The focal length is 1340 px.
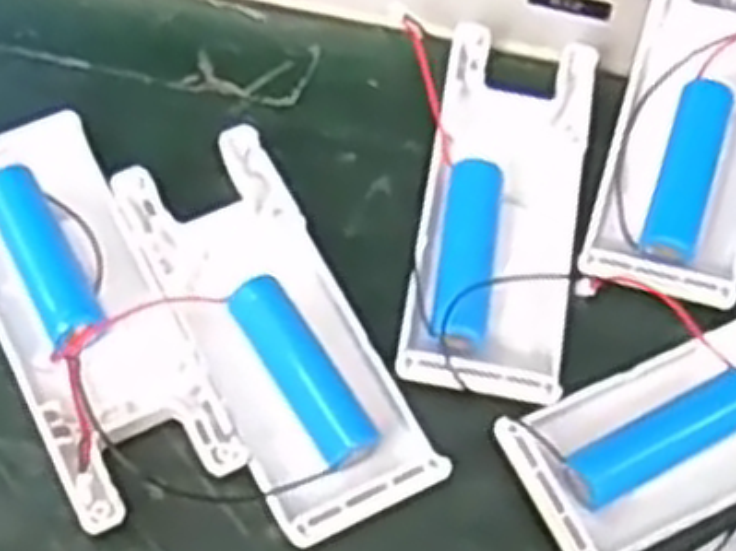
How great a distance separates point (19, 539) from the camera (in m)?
0.300

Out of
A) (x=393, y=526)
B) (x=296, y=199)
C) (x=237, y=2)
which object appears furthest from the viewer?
(x=237, y=2)

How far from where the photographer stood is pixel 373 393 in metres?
0.316

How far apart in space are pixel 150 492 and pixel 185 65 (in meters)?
0.121

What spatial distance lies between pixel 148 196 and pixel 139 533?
0.084m

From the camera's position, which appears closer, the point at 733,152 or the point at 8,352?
the point at 8,352

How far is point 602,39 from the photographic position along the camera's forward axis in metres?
0.375

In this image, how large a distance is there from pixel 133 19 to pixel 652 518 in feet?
0.628

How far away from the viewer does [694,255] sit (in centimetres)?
33.5

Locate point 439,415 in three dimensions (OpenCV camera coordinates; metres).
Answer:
(0.017, 0.033, 0.316)

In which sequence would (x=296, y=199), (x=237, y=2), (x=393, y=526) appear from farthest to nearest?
1. (x=237, y=2)
2. (x=296, y=199)
3. (x=393, y=526)

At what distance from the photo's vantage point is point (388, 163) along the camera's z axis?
355mm

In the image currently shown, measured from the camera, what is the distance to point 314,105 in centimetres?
36.2

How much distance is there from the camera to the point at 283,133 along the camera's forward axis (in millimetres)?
355

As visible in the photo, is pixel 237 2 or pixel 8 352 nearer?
pixel 8 352

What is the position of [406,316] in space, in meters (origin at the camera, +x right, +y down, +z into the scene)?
(0.010, 0.010, 0.328)

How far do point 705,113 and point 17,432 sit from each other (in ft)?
0.622

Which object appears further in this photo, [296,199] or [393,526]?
[296,199]

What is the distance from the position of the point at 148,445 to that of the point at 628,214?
13.5cm

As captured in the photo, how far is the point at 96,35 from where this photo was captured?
36.6 cm

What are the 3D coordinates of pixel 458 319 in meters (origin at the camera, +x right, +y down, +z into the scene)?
(0.021, 0.010, 0.318)

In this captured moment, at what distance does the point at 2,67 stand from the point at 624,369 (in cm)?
18.3

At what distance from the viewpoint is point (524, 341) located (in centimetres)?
33.0
